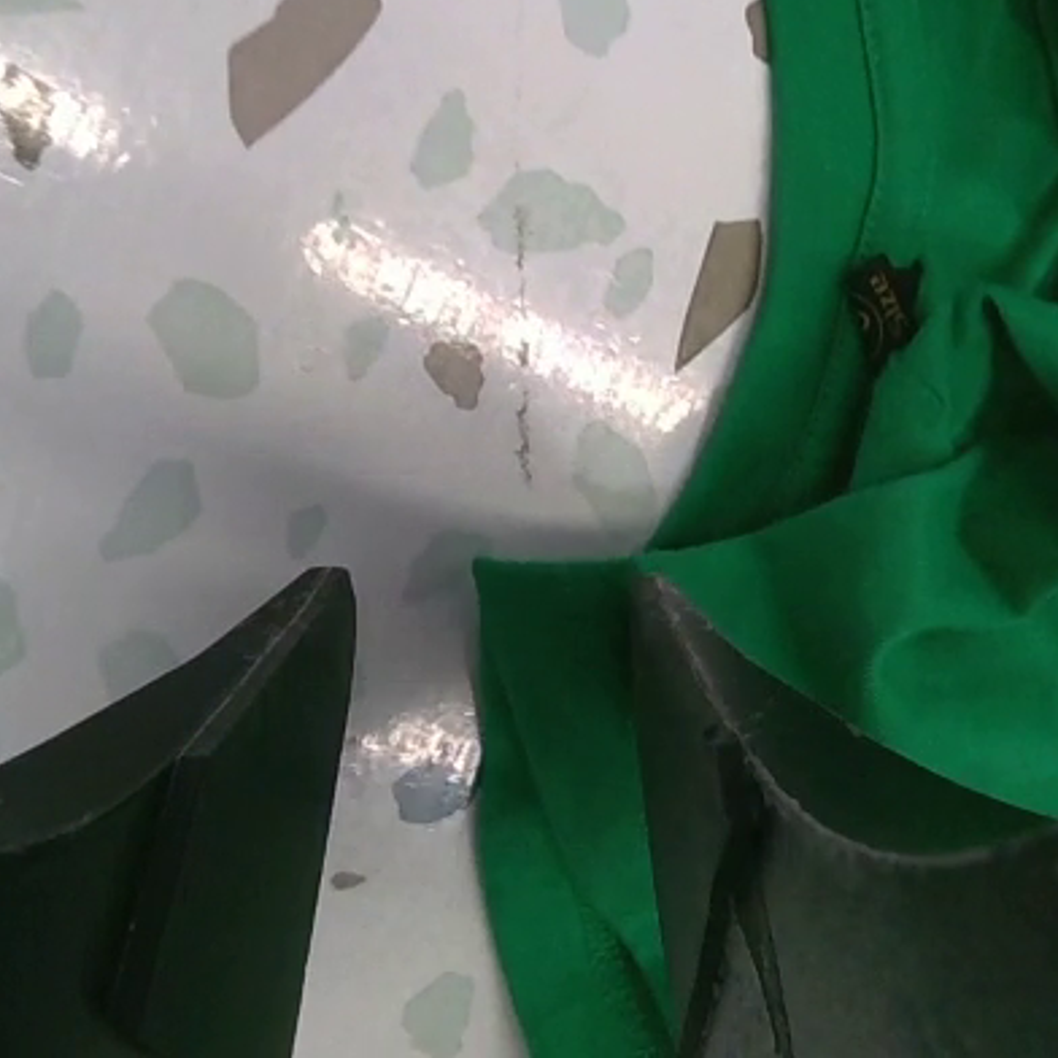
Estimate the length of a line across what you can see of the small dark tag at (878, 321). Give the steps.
True size ≈ 1.8 cm
Opposite edges: (874, 371), (885, 261)
Size in the image = √((885 − 874)² + (371 − 261)²) = 111 px
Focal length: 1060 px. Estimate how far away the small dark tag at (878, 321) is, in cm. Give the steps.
Distance = focal length × true size ÷ size in the image = 1060 × 1.8 ÷ 111 = 17.2 cm
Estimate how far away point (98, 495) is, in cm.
14.6
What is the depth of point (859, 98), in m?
0.171
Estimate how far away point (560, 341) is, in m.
0.163
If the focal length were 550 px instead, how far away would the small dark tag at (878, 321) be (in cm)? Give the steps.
Distance = focal length × true size ÷ size in the image = 550 × 1.8 ÷ 111 = 8.9 cm
